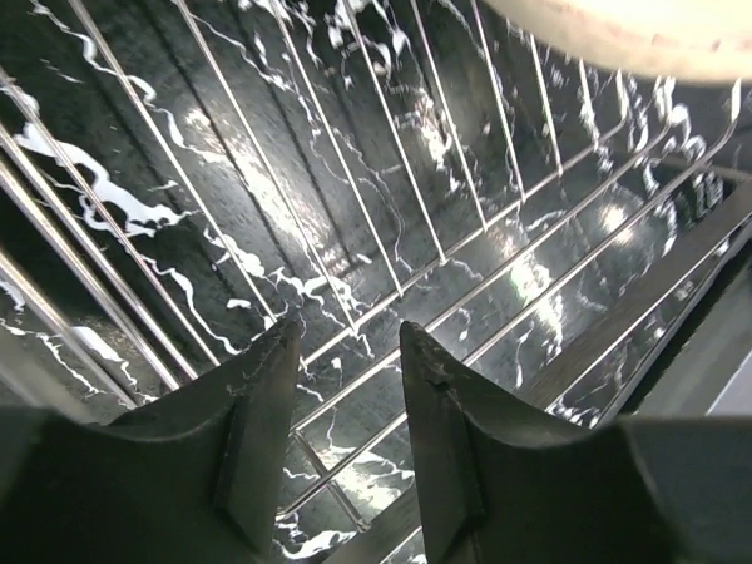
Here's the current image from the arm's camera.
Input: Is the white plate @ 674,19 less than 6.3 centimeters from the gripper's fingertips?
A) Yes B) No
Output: B
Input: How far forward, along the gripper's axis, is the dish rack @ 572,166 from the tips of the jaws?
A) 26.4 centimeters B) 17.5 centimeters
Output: B
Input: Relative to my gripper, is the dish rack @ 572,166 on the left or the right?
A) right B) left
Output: A
